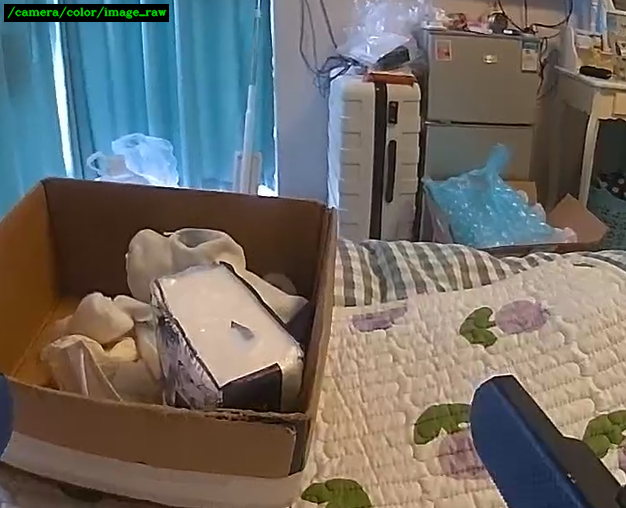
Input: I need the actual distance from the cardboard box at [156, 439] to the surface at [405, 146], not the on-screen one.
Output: approx. 1.6 meters
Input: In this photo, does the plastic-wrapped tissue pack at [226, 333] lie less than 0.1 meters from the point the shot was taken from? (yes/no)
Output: no
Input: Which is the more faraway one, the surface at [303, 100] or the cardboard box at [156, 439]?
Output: the surface at [303, 100]
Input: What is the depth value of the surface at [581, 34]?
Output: approx. 1.8 meters
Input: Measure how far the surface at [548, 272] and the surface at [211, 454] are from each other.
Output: approx. 0.3 meters
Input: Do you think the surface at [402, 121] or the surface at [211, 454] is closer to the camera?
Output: the surface at [211, 454]
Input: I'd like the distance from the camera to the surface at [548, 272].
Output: approx. 0.4 meters
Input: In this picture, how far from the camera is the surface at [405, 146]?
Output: approx. 1.7 meters
